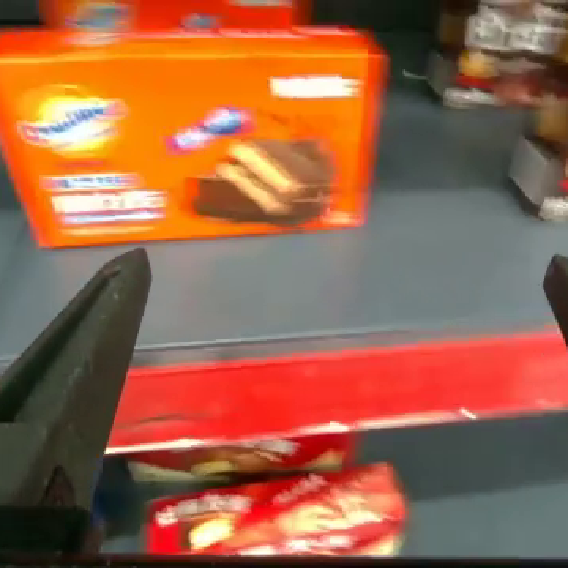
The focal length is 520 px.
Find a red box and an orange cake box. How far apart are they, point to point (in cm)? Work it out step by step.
Red box: at (319, 513), depth: about 51.0 cm
Orange cake box: at (182, 134), depth: about 25.1 cm
Gap across the image: about 30.9 cm
Depth gap = 51.0 - 25.1 = 25.9 cm
Total distance = sqrt(gap across the image^2 + depth gap^2) = sqrt(30.9^2 + 25.9^2) = 40.3 cm
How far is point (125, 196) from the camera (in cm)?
26.7
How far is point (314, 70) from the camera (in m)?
0.239
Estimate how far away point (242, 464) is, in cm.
59.1
